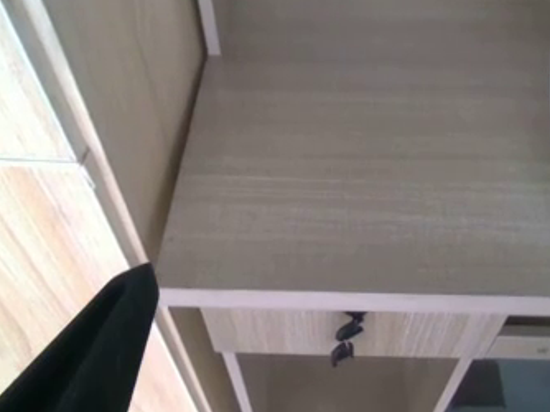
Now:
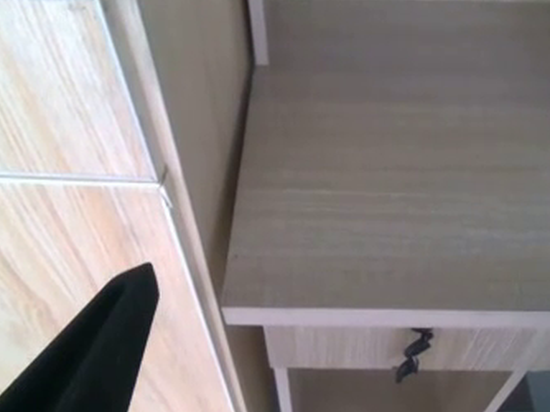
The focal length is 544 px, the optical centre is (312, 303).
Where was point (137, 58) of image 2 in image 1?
[42, 38]
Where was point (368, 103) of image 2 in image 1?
[316, 92]
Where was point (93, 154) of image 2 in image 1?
[11, 133]
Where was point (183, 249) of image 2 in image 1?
[113, 230]
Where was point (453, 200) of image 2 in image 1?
[391, 187]
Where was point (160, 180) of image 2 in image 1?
[80, 160]
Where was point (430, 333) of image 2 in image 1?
[361, 317]
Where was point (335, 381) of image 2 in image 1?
[304, 373]
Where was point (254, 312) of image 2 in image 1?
[188, 293]
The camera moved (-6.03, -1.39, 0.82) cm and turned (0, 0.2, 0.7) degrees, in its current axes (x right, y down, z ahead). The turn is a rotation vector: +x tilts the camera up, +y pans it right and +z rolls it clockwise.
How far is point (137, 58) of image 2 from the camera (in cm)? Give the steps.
In image 1: (42, 38)
Lens distortion: small
With the camera's turn undone = (42, 38) rotated by (0, -0.2, -0.7) degrees = (36, 41)
Disparity in x = 36 - 137 = -101 px
Pixels from centre = 36 - 312 = -276 px
Depth = (focal length * move right - pixels from centre * move ahead) / disparity = (544 * (-6.03) - (-276) * 0.82) / (-101) = (-3280.32 - (-226.32)) / (-101) = -3054 / (-101) = 30.2 cm
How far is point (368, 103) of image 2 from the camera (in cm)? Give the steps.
In image 1: (316, 92)
Lens distortion: small
With the camera's turn undone = (316, 92) rotated by (0, -0.2, -0.7) degrees = (312, 92)
Disparity in x = 312 - 368 = -56 px
Pixels from centre = 312 - 312 = 0 px
Depth = (focal length * move right - pixels from centre * move ahead) / disparity = (544 * (-6.03) - 0 * 0.82) / (-56) = (-3280.32 - 0) / (-56) = -3280.32 / (-56) = 58.6 cm
